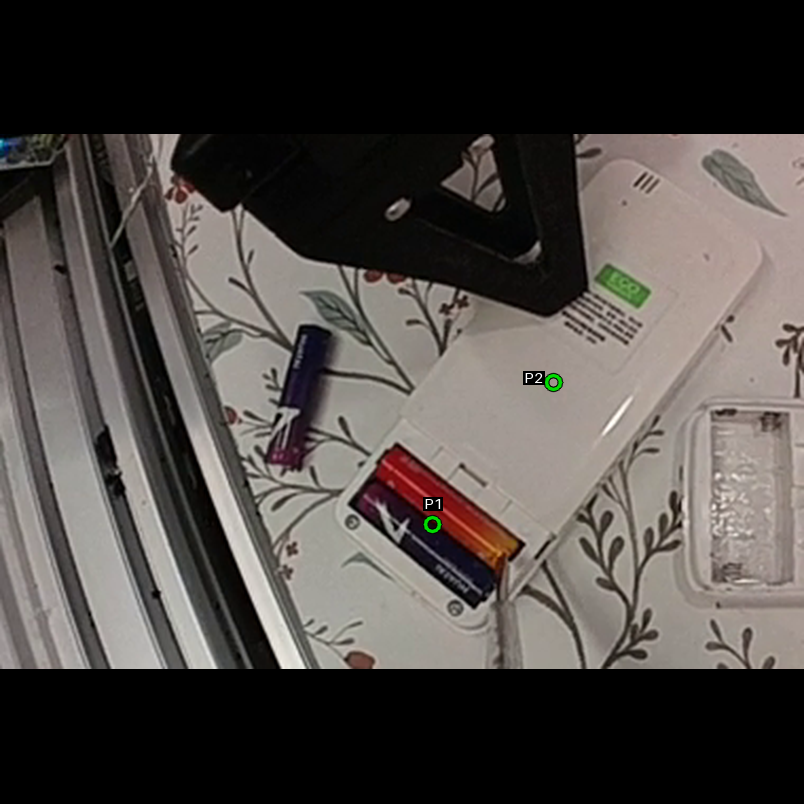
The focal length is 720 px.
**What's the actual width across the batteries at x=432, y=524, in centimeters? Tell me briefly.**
Looks like 2.2 cm.

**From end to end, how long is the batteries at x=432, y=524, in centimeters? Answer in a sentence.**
It comes to about 4.3 cm.

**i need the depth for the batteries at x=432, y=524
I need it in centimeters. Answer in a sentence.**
I'd estimate 18.8 cm.

